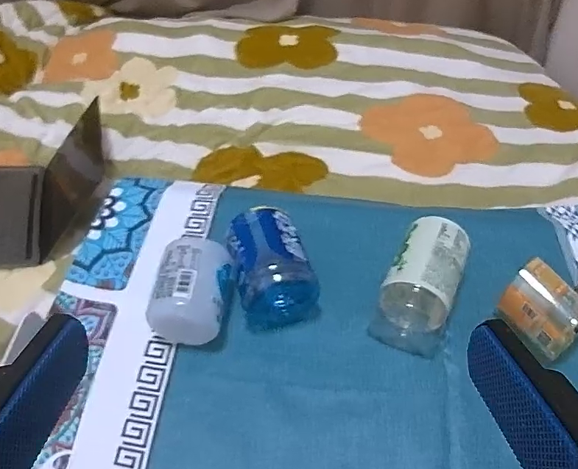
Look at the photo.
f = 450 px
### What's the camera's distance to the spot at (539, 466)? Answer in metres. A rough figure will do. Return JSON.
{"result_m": 0.07}

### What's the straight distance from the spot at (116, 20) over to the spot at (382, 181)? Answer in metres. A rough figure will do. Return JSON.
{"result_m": 0.96}

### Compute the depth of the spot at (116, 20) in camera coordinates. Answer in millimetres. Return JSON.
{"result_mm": 1194}

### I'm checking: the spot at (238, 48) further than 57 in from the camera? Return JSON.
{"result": false}

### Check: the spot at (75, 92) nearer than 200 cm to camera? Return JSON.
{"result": true}

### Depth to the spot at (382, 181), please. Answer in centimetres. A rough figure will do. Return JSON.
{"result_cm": 80}

